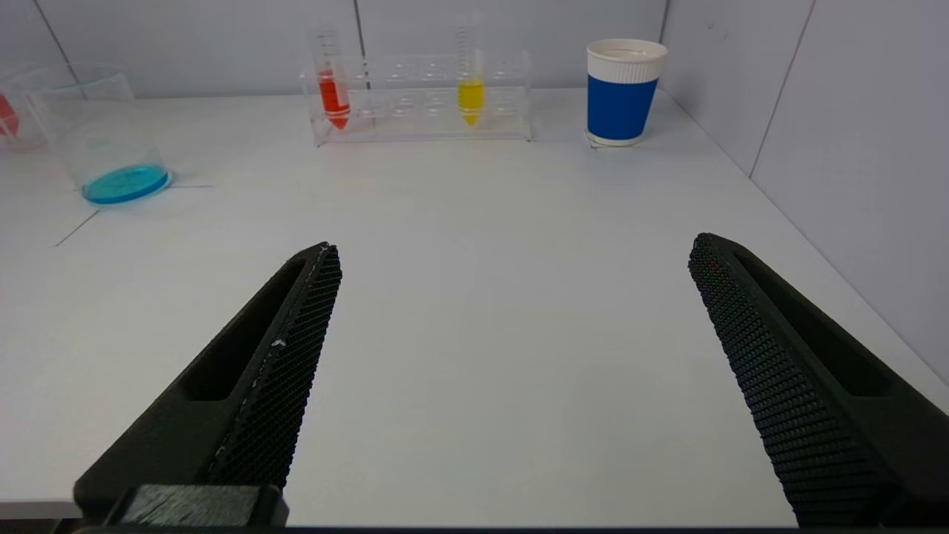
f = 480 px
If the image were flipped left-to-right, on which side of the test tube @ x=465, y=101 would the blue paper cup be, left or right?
left
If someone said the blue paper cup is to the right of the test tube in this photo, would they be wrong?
no
